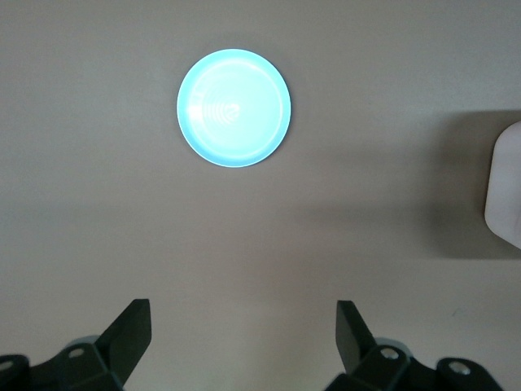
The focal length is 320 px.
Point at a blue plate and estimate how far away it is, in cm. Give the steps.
Pixel: (233, 107)
Edge pixels: (234, 49), (234, 167)
Apparent span = 167 - 49 = 118 px
Physical span ≈ 18.6 cm
Distance = focal length × physical span / apparent span = 320 × 18.6 / 118 = 50.4 cm
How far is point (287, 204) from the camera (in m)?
0.56
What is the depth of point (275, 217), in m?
0.56
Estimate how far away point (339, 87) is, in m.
0.51
